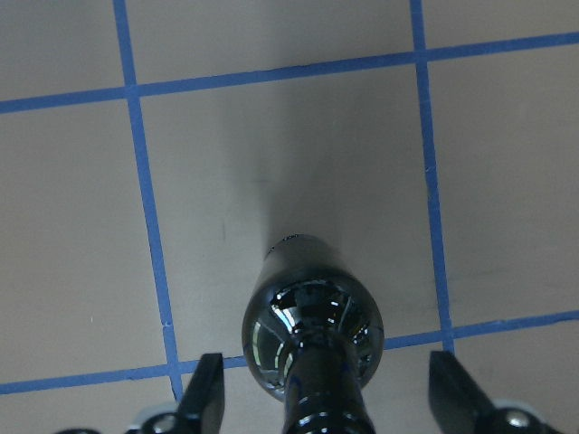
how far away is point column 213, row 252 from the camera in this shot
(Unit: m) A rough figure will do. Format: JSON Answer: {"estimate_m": 0.36}
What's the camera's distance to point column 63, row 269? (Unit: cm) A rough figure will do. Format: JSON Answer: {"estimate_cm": 35}
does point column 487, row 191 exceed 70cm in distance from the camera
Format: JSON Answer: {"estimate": false}
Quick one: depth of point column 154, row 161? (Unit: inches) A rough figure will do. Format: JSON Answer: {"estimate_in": 14}
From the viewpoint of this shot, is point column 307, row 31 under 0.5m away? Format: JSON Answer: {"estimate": true}
